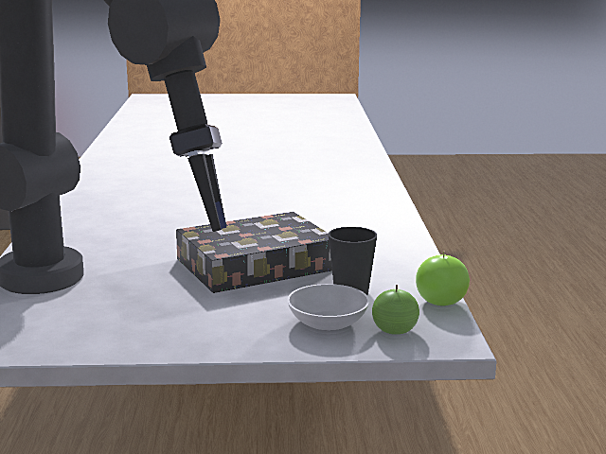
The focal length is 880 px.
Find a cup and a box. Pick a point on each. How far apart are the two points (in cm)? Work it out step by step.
Cup: at (352, 256), depth ≈ 129.5 cm
Box: at (254, 251), depth ≈ 136.9 cm
Difference across the image ≈ 14.9 cm
Depth difference = 136.9 - 129.5 = 7.4 cm
Total distance = sqrt(difference across the image^2 + depth difference^2) = sqrt(14.9^2 + 7.4^2) = 16.6 cm
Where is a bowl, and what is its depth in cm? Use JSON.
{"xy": [328, 305], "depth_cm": 128.3}
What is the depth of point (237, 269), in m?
1.35
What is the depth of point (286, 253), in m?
1.39
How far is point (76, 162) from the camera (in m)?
1.36
